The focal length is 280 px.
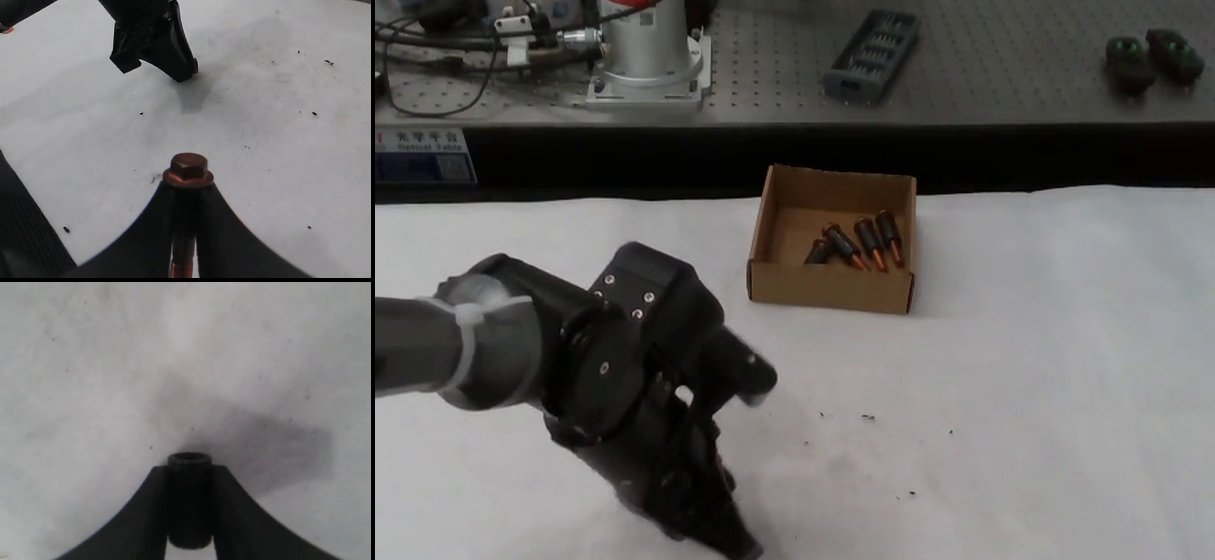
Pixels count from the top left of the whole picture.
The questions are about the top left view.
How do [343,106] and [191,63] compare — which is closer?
[343,106]

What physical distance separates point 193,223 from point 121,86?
0.289 m

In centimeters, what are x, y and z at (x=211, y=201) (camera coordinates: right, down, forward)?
(0.8, 2.6, 9.7)

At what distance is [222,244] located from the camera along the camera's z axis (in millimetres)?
74

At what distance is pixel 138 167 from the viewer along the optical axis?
0.879ft

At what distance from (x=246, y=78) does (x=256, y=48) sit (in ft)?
0.178

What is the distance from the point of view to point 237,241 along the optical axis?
0.074 m

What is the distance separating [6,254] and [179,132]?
0.177m

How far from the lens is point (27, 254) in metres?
0.225

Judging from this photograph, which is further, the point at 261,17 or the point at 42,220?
the point at 261,17

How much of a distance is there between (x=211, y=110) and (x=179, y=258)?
7.75 inches

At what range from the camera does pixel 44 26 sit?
0.561 metres

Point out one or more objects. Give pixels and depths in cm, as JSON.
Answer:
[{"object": "copper-coloured bolt", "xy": [187, 171], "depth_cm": 10.1}]

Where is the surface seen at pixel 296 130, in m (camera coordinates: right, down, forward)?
(0.096, 0.004, 0.251)

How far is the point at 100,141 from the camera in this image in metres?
0.305

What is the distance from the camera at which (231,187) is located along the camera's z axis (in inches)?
9.08

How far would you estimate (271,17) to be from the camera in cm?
38.1

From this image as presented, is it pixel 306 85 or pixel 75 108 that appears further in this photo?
pixel 75 108
